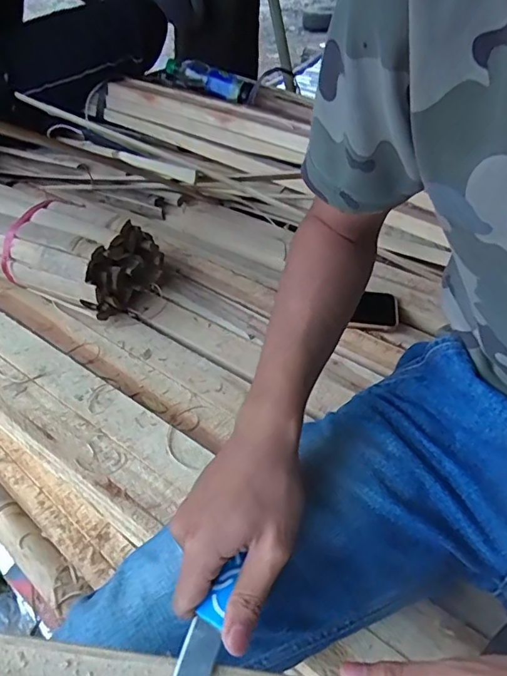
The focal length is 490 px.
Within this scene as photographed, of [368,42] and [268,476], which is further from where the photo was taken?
[268,476]

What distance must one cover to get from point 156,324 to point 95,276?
4.15 inches

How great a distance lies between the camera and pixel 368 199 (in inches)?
13.24

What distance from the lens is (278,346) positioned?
36.8 centimetres

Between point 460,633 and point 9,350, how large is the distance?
57.1cm

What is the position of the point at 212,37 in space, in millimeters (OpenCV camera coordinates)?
(-120, -879, 1441)

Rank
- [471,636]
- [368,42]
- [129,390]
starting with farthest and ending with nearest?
[129,390] > [471,636] > [368,42]

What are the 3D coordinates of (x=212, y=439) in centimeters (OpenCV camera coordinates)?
(-4.5, 11.0, 53.7)

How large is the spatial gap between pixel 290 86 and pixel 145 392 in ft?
3.285

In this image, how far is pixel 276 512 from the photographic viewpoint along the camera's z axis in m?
0.291

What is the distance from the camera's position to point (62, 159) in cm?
98.0

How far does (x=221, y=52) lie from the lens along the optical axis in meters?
1.450

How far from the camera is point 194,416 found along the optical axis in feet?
1.840

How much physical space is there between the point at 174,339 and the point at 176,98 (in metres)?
0.636

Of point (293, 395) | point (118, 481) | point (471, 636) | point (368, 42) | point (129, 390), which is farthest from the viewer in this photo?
point (129, 390)

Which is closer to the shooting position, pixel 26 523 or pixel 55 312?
pixel 26 523

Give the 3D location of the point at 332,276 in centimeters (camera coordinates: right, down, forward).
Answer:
(6.5, -5.0, 40.6)

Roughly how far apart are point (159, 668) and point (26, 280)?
542 millimetres

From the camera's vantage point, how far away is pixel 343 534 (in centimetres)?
34.3

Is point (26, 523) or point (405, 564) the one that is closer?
point (405, 564)

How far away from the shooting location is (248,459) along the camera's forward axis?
0.309m

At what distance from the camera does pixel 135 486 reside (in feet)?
1.575

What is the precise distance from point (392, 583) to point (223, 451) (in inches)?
5.97
